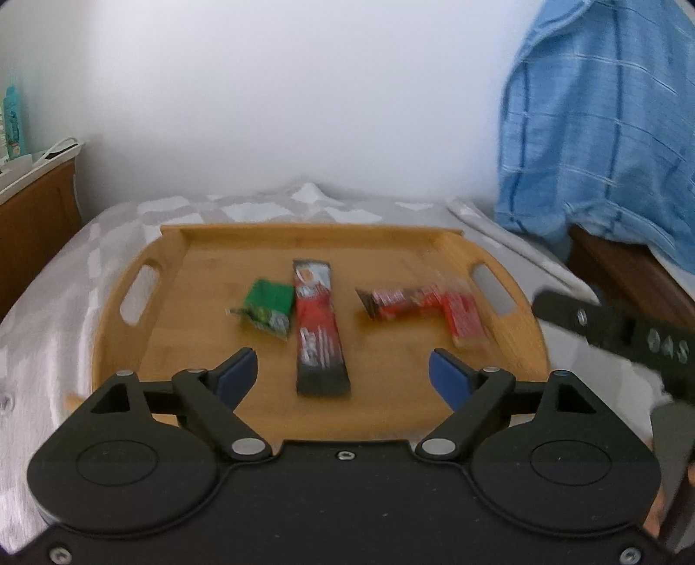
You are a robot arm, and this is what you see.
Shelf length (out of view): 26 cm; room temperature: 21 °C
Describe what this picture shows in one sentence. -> A black gripper is held in front of a wooden tray with a few small wrapped packets on it, resting on a grey and white patterned cover.
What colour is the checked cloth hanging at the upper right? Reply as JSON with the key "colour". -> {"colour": "blue"}
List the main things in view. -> Tray, packets, gripper, patterned cover, hanging cloth, wall
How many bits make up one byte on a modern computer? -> Eight bits
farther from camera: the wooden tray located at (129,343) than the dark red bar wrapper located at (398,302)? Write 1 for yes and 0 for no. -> 0
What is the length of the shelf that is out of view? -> The shelf is 26 cm long.
